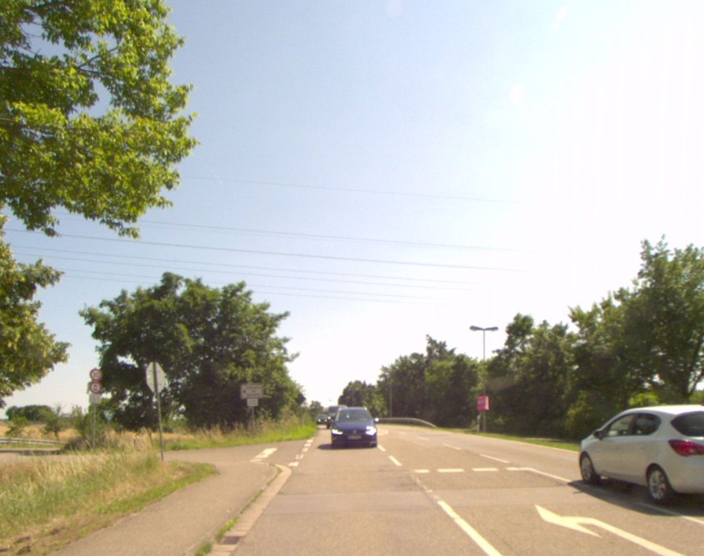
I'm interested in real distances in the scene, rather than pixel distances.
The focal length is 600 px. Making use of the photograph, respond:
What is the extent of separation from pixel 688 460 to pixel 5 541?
30.8 feet

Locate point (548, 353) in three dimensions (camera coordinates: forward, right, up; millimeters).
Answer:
(41656, 13559, -5339)

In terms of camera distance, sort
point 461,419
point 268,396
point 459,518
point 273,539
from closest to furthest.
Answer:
point 273,539 < point 459,518 < point 268,396 < point 461,419

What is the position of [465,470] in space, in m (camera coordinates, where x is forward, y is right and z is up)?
(14.68, 2.89, -4.87)

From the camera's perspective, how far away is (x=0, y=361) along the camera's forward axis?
12.3 m

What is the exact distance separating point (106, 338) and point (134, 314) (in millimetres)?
3118

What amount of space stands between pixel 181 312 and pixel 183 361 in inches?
106

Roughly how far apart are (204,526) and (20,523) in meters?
2.98

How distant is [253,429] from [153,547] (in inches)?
1018

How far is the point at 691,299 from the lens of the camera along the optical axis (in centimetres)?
2624

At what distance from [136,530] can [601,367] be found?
29.8 metres

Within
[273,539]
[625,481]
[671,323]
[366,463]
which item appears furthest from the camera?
[671,323]

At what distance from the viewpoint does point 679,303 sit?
91.7 feet

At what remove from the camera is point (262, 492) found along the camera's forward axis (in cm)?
1128

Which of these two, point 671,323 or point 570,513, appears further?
point 671,323

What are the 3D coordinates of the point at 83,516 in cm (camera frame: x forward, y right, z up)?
(983, -474, -415)

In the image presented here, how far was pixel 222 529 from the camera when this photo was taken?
7917 millimetres

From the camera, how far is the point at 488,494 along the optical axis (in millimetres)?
10611

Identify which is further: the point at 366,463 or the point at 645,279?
the point at 645,279

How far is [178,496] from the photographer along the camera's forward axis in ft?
34.6

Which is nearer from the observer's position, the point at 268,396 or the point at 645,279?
the point at 645,279

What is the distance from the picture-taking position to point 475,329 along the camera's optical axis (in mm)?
35850

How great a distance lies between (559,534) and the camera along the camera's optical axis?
7203mm
